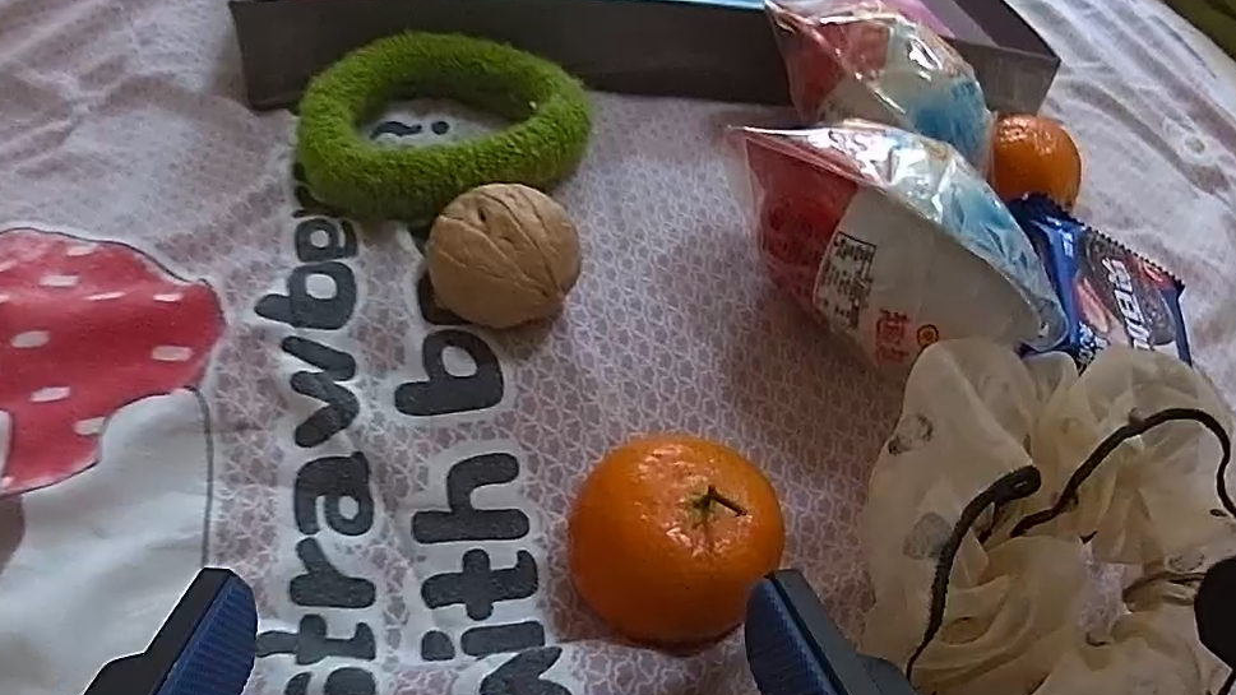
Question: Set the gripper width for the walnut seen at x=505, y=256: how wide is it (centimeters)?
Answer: Approximately 3.3 centimeters.

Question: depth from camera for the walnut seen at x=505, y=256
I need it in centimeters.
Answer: Approximately 15.7 centimeters.

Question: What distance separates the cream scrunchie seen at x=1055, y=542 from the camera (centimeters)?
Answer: Approximately 10.5 centimeters.

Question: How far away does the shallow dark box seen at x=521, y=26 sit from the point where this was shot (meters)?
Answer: Approximately 0.220 meters.

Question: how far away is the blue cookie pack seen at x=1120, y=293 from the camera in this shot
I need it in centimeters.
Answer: Approximately 16.5 centimeters.

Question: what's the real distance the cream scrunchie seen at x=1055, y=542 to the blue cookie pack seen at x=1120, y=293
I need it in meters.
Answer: Approximately 0.108 meters.

